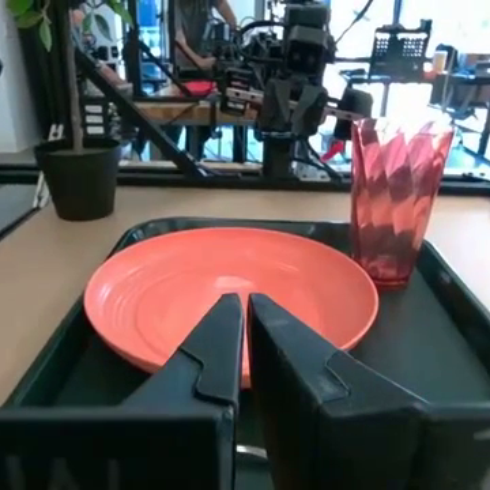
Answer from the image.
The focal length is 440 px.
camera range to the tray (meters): 0.369
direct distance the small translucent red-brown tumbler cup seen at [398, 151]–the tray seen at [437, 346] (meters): 0.175
